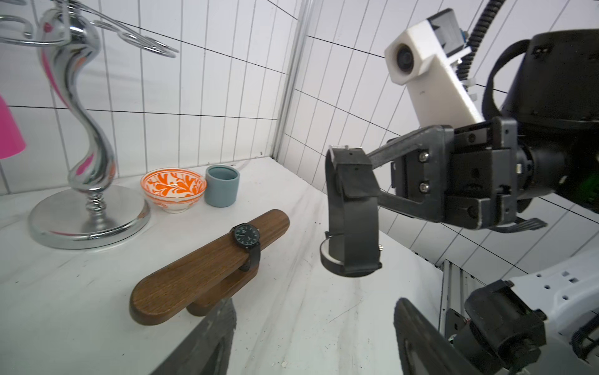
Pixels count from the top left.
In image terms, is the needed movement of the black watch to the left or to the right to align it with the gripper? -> right
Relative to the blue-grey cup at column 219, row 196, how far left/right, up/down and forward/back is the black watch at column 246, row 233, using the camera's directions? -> 11.0 cm to the right; 5.0 cm down; 15.5 cm back
